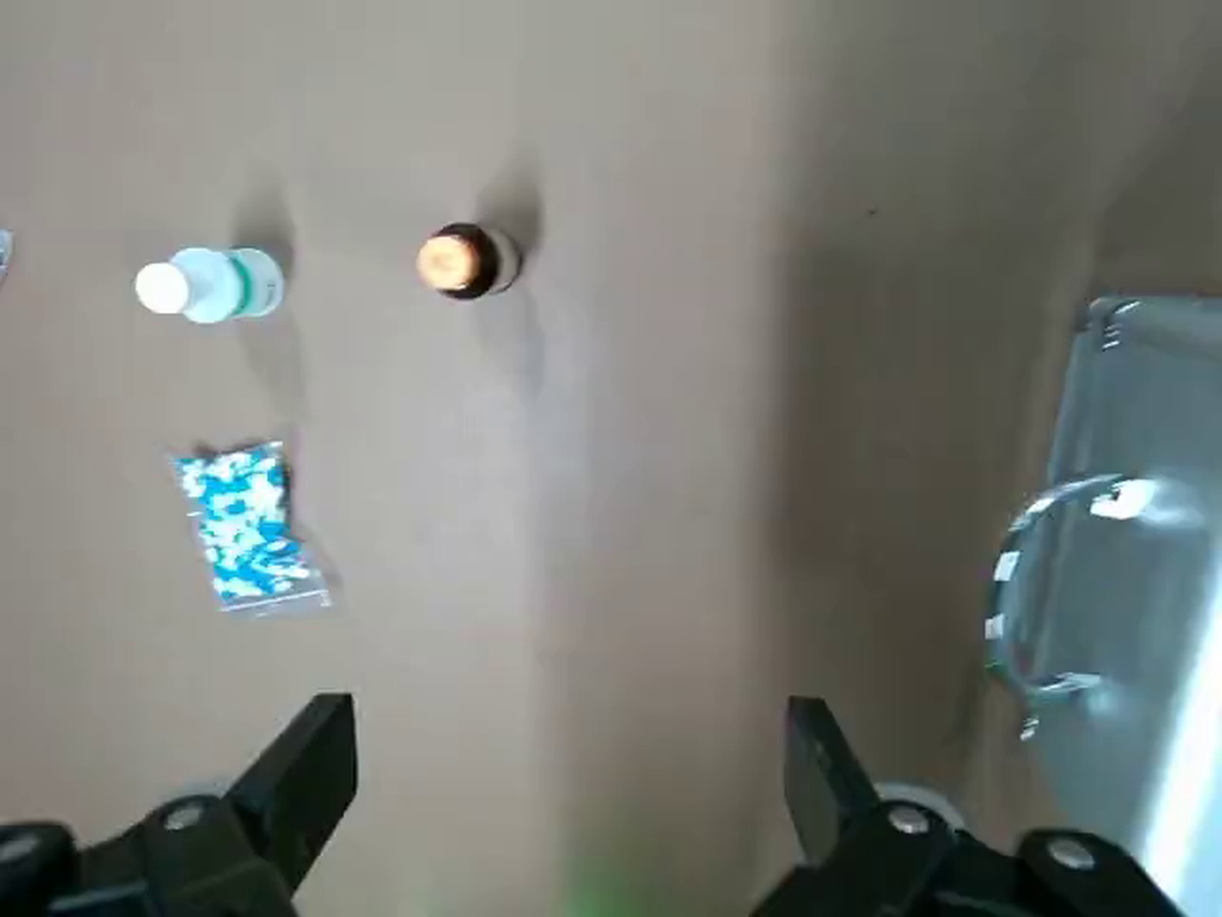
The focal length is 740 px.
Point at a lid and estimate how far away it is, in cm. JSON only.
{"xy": [163, 291], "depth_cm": 42.6}
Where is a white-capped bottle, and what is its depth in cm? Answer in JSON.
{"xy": [205, 285], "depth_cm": 44.2}
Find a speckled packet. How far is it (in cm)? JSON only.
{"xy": [264, 574], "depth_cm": 57.4}
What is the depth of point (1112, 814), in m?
0.318
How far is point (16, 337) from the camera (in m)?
0.547
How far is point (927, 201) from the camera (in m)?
0.466
